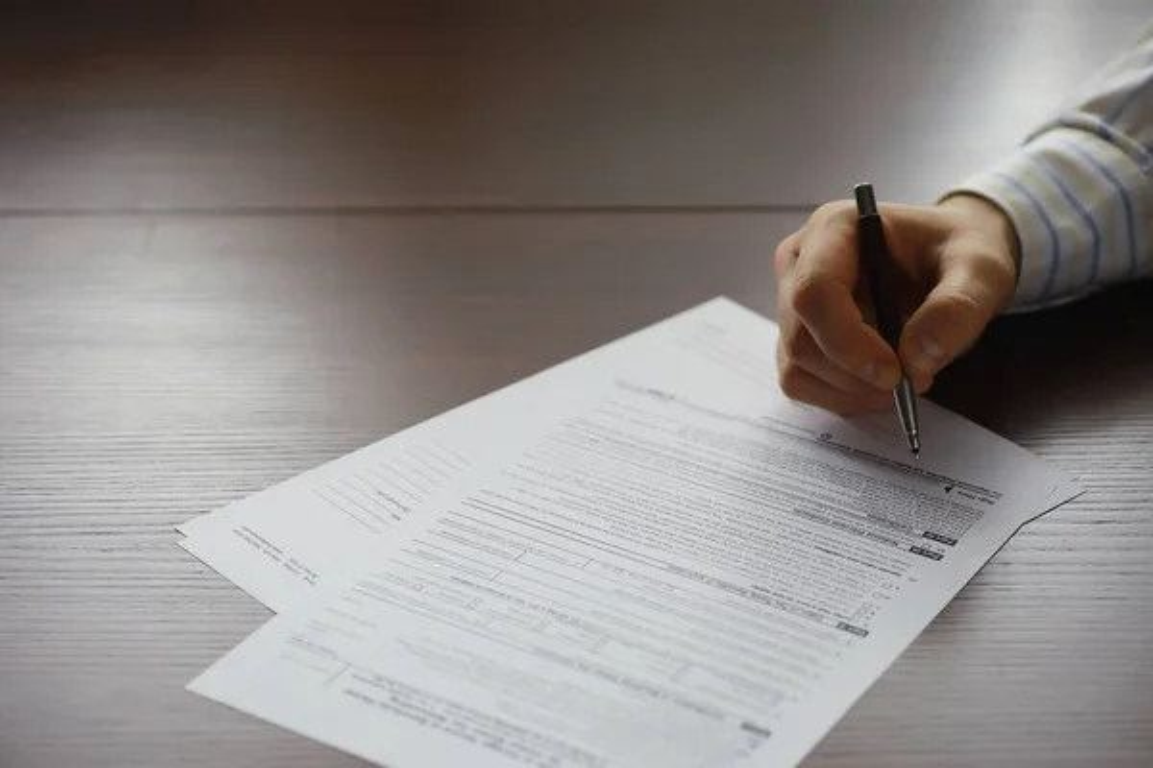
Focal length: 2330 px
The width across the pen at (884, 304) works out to 1.1 cm.
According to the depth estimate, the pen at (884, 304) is 104.4 cm from the camera.
